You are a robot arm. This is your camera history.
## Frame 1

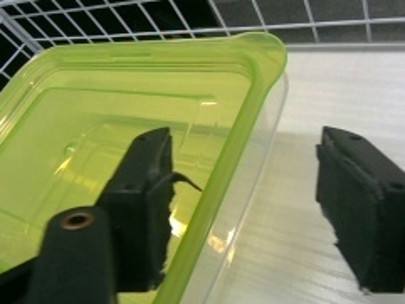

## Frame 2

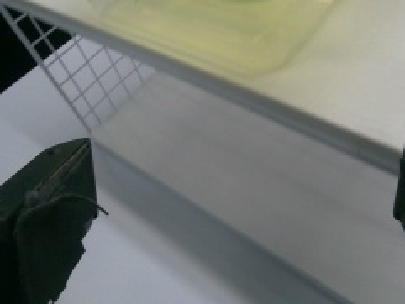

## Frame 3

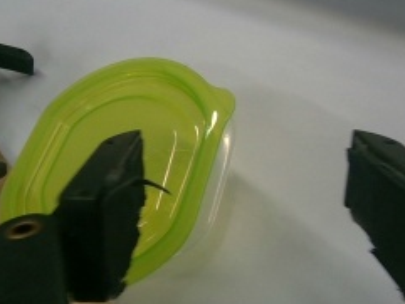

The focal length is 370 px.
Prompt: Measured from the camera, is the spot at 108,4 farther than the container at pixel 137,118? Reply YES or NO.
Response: YES.

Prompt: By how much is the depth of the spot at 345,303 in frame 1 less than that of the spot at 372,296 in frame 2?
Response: 14.9 centimeters.

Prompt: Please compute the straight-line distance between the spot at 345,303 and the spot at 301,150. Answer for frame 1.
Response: Approximately 6.1 centimeters.

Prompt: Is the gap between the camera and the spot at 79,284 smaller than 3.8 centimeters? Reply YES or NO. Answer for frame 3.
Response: NO.

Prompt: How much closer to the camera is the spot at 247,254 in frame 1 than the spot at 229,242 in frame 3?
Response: 4.4 centimeters.

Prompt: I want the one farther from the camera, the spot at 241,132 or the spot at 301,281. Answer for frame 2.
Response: The spot at 241,132.

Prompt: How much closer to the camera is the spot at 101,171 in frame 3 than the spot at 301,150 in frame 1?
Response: 7.2 centimeters.

